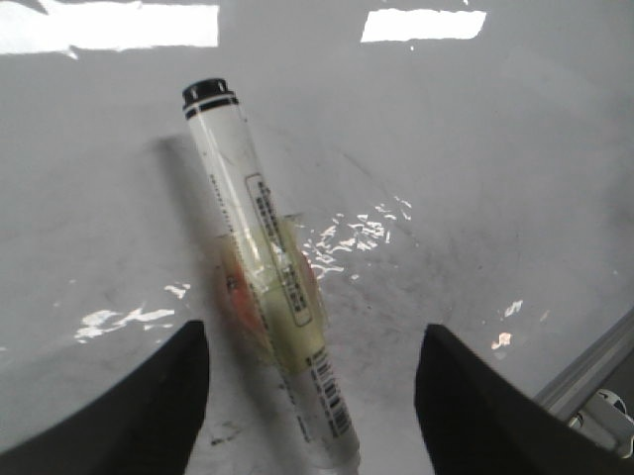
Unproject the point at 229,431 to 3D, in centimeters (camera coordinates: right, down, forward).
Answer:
(-2.6, 6.3, 14.4)

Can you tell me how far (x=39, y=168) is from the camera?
0.126 meters

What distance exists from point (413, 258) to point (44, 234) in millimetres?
138

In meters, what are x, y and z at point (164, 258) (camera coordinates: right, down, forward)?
(-0.044, 0.012, 0.141)

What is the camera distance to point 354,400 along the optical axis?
17.4 centimetres

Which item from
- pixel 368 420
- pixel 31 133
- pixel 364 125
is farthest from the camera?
pixel 364 125

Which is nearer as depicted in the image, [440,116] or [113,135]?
[113,135]

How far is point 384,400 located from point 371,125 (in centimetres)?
10.9

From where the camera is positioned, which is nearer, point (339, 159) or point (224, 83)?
point (224, 83)

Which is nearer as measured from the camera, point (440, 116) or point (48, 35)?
point (48, 35)

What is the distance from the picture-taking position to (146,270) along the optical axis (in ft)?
0.451

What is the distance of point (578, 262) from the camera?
0.295 metres

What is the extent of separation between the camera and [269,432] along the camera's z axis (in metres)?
0.152

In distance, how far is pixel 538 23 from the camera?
0.317 m

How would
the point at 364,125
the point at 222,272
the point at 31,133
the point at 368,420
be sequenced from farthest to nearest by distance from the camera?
the point at 364,125 → the point at 368,420 → the point at 222,272 → the point at 31,133

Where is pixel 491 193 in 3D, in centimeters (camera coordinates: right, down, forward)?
(8.9, -1.3, 25.1)

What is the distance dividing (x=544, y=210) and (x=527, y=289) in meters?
0.053

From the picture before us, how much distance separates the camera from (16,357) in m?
0.116

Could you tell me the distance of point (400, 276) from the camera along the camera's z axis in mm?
200

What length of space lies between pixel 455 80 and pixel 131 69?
165mm

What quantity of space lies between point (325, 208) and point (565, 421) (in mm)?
188

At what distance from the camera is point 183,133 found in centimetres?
15.2

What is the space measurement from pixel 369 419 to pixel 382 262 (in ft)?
0.190
